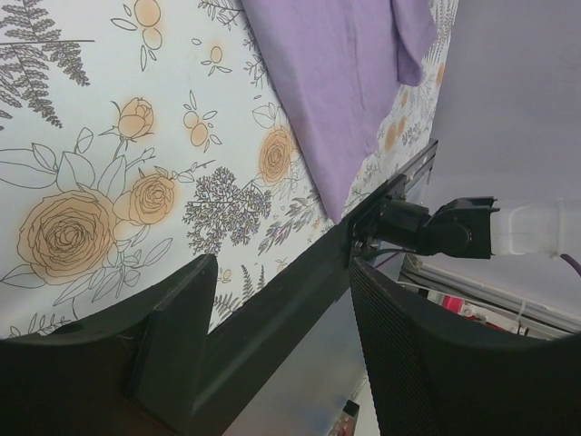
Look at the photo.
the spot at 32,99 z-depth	122 millimetres.
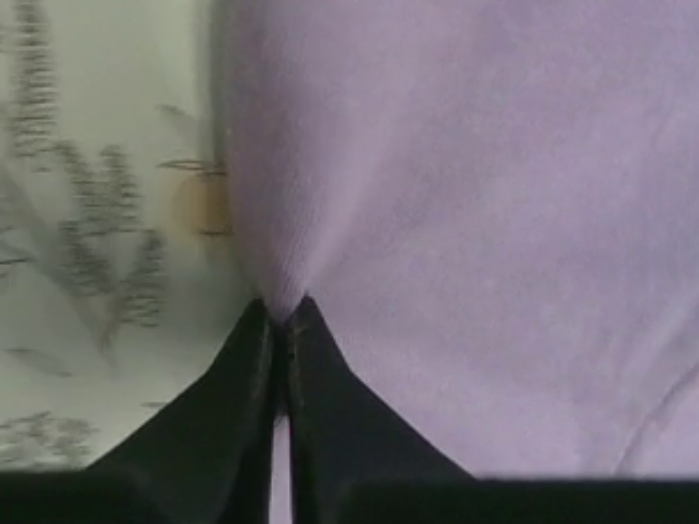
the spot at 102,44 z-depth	112 millimetres.
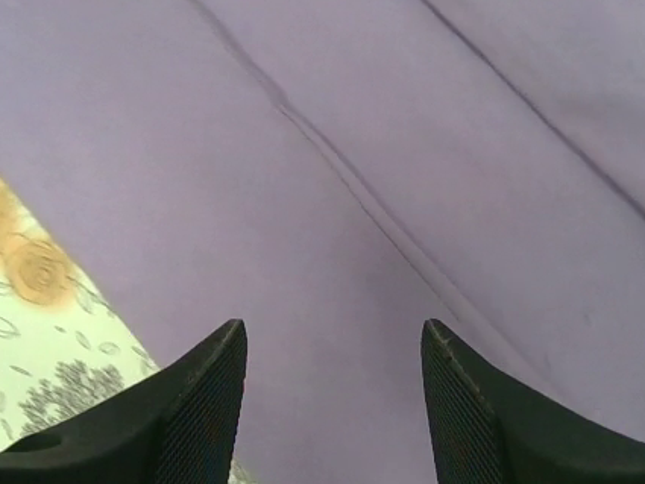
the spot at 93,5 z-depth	248 millimetres.
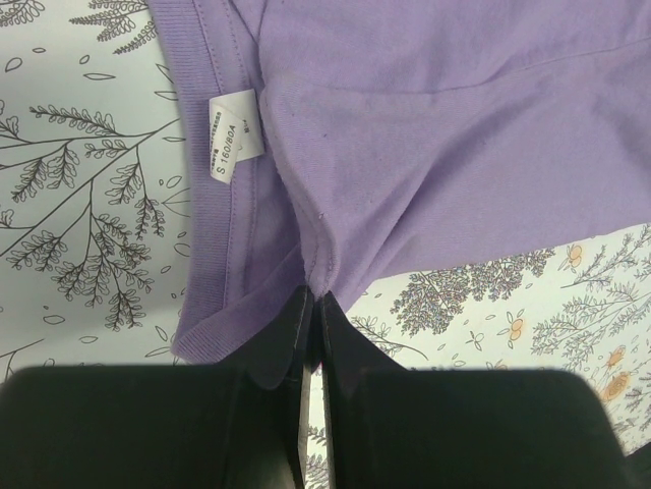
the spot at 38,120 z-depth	131 millimetres.
